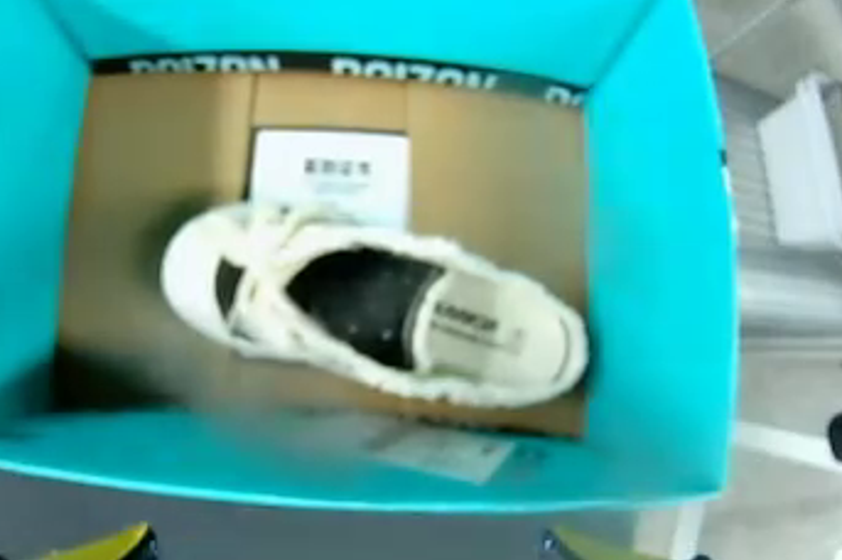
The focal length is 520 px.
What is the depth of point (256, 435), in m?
0.28
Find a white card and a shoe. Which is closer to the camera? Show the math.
White card: at (349, 173), depth ≈ 34.2 cm
Shoe: at (398, 313), depth ≈ 26.7 cm
Compare the depths: 26.7 < 34.2
Answer: shoe
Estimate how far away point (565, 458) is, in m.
0.27
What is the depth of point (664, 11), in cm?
20.9
